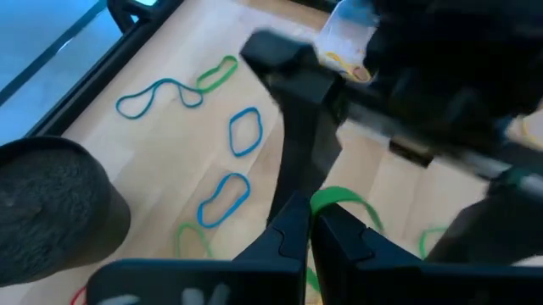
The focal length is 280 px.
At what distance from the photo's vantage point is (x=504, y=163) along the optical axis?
10.4 centimetres

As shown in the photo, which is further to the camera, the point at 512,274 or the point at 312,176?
the point at 312,176

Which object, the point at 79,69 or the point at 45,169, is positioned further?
the point at 79,69

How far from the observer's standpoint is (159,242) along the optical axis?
11.63 inches

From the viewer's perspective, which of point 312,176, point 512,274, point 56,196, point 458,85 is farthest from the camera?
point 56,196

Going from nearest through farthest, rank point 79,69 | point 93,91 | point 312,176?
1. point 312,176
2. point 93,91
3. point 79,69

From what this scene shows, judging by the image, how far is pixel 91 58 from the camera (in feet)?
4.952

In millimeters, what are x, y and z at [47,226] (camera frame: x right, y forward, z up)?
(-184, 222, -58)

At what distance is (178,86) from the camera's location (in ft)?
1.253

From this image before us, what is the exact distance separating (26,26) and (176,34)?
1.849 metres

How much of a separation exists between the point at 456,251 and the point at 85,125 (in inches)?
16.15

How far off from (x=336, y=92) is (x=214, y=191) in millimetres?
228

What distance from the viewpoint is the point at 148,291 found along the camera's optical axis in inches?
1.42

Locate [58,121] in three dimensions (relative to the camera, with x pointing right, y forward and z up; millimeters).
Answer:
(-269, 341, 42)

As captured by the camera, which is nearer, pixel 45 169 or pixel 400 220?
pixel 45 169

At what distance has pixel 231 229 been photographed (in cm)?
30.2

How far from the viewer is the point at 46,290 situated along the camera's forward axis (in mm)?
275

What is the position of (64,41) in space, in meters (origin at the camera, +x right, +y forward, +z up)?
(-1.202, 1.563, 0.658)

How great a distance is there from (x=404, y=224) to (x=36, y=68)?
1.937m

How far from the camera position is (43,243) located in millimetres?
215

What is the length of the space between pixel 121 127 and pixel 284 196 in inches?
12.08

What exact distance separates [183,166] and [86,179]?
111mm

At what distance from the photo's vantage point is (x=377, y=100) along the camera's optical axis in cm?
12.1
